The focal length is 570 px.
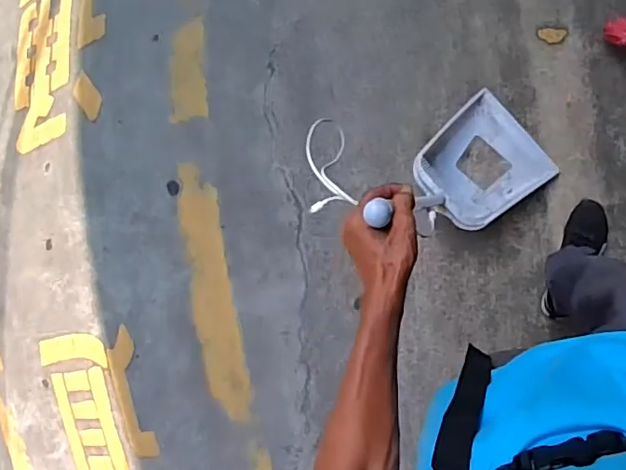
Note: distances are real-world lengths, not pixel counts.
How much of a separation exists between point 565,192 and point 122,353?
1.341 meters

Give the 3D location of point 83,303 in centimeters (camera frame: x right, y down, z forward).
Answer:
(-73.7, 17.8, 169.2)

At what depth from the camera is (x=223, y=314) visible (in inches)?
60.22

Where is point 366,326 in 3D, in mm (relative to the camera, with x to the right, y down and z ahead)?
(50, 84, 527)

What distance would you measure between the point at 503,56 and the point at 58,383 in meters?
1.687

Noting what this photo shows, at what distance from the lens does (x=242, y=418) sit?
150.8 centimetres

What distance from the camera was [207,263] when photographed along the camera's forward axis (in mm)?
1540

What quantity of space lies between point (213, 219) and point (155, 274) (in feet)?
0.808

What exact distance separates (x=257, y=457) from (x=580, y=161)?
1136 mm

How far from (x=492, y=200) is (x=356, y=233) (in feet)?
2.549

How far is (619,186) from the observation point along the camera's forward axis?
1.173 meters

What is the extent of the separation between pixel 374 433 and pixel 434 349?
925 millimetres

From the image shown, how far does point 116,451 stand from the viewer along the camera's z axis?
1.711 metres

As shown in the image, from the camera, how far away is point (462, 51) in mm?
1298

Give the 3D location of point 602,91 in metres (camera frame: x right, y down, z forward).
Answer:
(0.650, -0.358, 1.197)

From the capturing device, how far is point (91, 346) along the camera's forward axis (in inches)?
69.18

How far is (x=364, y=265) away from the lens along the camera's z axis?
56.4 cm

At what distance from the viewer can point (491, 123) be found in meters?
1.279
